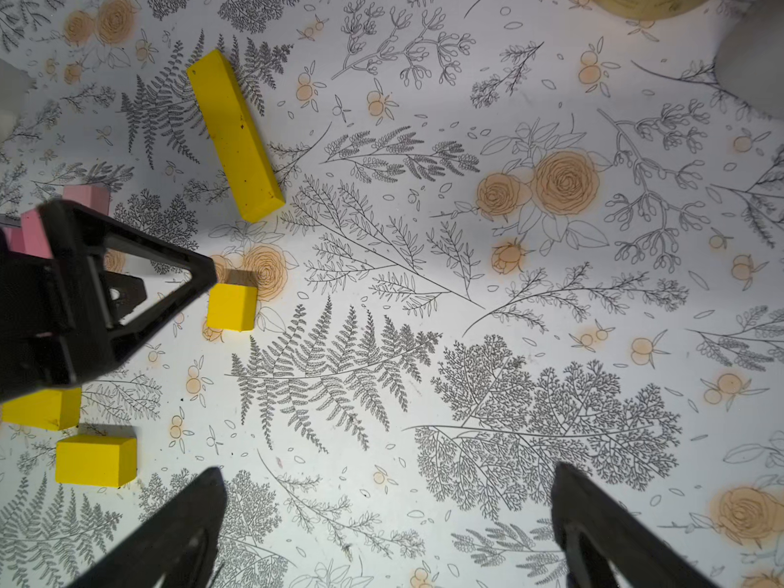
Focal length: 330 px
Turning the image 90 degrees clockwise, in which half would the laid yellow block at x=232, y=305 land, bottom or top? Top
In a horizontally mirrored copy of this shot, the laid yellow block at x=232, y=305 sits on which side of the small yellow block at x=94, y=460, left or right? Left
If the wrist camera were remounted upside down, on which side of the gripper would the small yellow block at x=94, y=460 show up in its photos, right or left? Right
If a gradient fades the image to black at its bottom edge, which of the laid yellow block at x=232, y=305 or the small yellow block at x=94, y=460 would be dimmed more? The small yellow block
